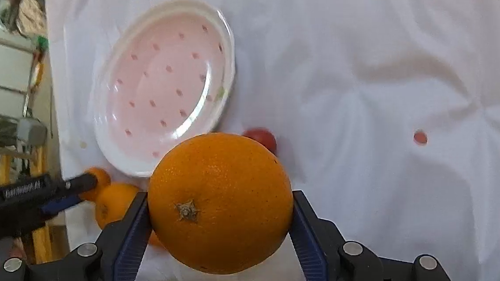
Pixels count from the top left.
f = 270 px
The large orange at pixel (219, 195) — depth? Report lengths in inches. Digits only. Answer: 3.6
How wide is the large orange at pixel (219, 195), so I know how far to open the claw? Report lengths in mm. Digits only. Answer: 56
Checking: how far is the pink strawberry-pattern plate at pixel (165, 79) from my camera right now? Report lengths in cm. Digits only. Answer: 30.2
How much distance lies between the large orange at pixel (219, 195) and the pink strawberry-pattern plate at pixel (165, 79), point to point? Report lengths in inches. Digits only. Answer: 9.1
